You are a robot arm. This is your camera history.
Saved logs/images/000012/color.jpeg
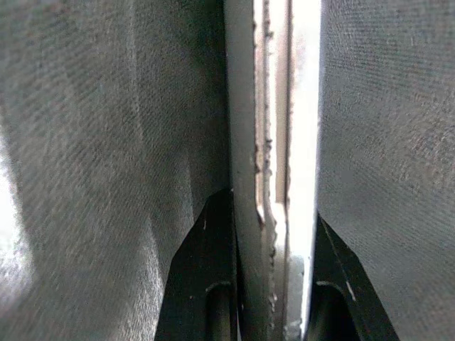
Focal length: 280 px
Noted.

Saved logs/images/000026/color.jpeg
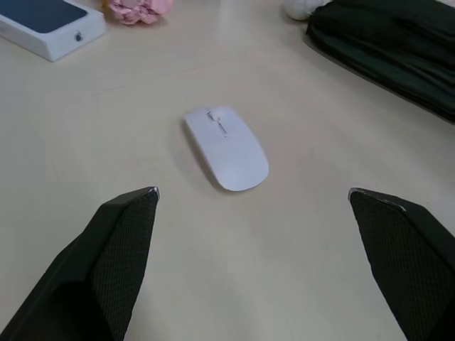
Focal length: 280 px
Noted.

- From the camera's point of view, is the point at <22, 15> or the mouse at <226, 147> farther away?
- Probably the point at <22, 15>.
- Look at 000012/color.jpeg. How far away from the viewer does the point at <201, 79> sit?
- About 10 cm.
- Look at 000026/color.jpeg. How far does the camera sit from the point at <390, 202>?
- 8 cm, roughly.
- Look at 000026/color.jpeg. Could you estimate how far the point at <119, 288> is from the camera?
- Looks like 7 cm.
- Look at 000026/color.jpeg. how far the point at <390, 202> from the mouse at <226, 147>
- Best guess: 20 cm.
